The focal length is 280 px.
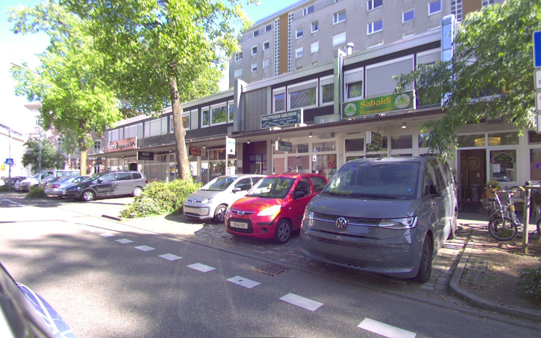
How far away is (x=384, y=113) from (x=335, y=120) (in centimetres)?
330

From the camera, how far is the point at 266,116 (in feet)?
49.4

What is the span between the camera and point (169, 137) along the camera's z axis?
2483cm

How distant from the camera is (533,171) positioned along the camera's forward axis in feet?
32.0

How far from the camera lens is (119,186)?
1755 cm

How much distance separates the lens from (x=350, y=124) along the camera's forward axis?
470 inches

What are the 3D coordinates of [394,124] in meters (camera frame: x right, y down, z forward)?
(5.51, -1.82, 12.05)

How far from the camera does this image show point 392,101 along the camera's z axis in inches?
429

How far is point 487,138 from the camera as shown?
1057 centimetres

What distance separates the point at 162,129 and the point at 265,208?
22.3m

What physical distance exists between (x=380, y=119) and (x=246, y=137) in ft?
24.2

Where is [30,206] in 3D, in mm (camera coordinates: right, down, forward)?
(-12071, 1907, 14369)

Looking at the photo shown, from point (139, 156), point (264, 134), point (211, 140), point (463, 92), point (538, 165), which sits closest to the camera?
point (463, 92)

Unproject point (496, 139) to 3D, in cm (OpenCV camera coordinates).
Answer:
(882, -107, 1076)

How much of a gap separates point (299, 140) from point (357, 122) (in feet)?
15.5

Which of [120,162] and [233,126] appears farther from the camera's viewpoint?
[120,162]

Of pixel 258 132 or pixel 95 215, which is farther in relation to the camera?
pixel 258 132

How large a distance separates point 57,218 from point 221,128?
39.9 feet

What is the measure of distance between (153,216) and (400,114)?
9.73 metres

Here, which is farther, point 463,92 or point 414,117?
point 414,117

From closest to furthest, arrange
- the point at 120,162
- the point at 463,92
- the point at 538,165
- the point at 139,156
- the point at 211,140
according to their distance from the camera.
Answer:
the point at 463,92, the point at 538,165, the point at 211,140, the point at 139,156, the point at 120,162

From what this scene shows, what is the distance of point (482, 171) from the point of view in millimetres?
12015

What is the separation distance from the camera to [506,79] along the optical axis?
557 centimetres
